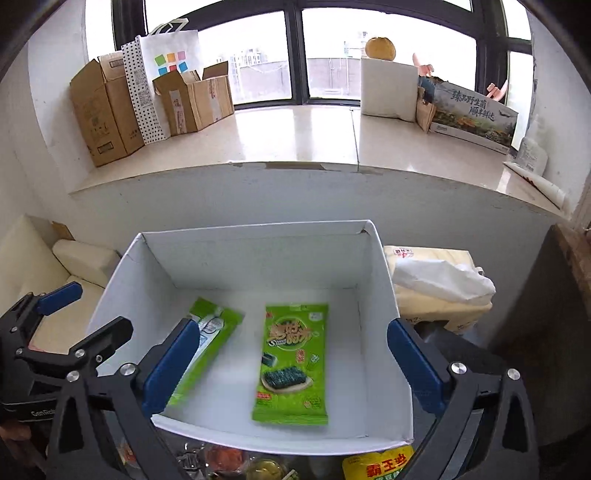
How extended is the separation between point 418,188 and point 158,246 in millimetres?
378

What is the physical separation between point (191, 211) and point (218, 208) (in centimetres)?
6.7

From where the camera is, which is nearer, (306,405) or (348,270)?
(306,405)

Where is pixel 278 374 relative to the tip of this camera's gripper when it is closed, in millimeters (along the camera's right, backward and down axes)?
(-14, -86, 88)

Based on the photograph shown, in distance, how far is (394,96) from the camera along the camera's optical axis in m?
0.462

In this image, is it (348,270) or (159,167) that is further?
(159,167)

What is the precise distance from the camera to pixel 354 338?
0.255 meters

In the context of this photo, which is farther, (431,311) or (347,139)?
(347,139)

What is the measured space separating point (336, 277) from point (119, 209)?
0.569m

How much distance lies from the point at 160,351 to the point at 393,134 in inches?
20.84

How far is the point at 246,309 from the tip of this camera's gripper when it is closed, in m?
0.179

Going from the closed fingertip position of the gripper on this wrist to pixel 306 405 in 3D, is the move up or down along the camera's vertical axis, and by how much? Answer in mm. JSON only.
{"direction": "down", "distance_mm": 115}

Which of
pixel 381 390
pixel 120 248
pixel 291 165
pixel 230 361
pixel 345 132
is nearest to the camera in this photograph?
pixel 381 390

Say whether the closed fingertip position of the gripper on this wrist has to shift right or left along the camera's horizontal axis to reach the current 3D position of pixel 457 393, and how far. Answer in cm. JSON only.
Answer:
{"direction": "right", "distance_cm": 5.2}

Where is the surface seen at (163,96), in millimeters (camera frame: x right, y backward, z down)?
(-385, -478, -477)

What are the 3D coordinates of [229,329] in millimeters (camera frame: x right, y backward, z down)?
(-77, -267, 93)

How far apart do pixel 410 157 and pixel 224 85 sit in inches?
25.31

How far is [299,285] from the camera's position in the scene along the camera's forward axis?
0.300 m

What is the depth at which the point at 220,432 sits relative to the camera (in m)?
0.178

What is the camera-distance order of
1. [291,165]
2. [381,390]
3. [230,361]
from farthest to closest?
[291,165] → [230,361] → [381,390]

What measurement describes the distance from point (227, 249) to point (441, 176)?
1.064 feet

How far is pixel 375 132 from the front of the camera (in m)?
0.413

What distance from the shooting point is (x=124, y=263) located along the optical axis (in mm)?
219

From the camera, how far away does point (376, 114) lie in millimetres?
520

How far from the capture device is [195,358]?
9.21 inches

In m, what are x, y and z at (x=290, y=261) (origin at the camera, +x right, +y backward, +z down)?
(0.000, -0.267, 0.007)

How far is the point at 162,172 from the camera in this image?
36.9 centimetres
